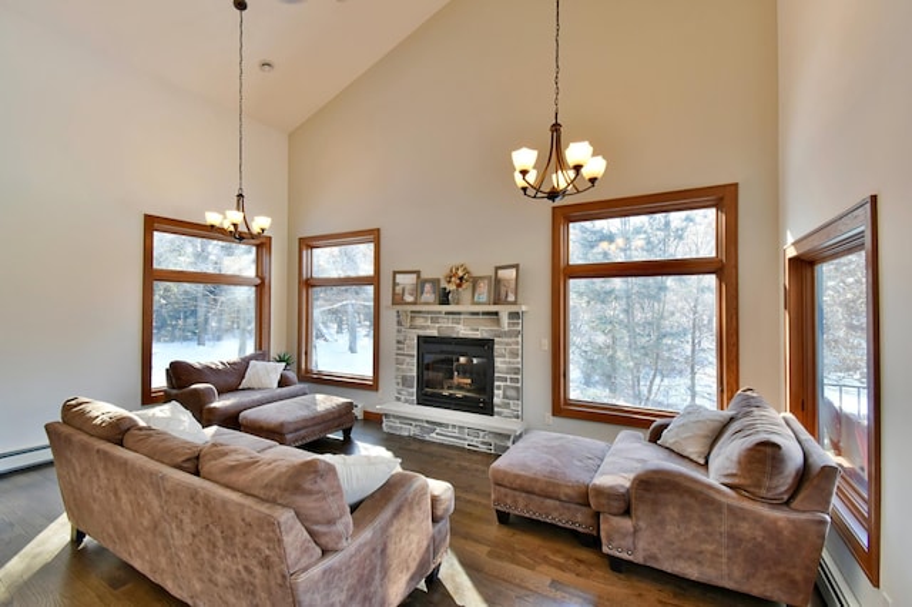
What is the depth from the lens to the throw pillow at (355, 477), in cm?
191.4
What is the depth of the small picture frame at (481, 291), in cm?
464.8
